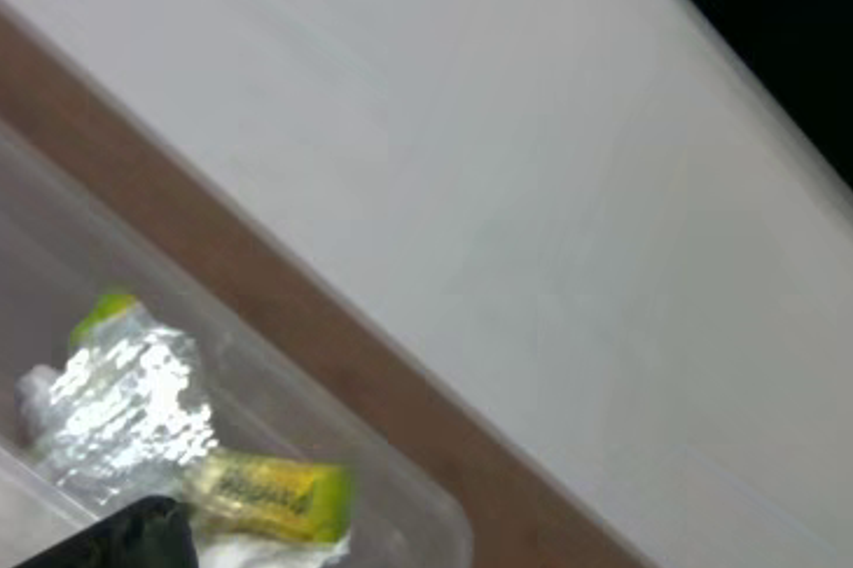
Centering the tool tip on the crinkled silver foil wrapper at <120, 421> calls for a sideways translation of 18 centimetres left.
Only counting the approach direction, the crinkled silver foil wrapper at <120, 421> is forward of the fingertip plane by 19 centimetres.
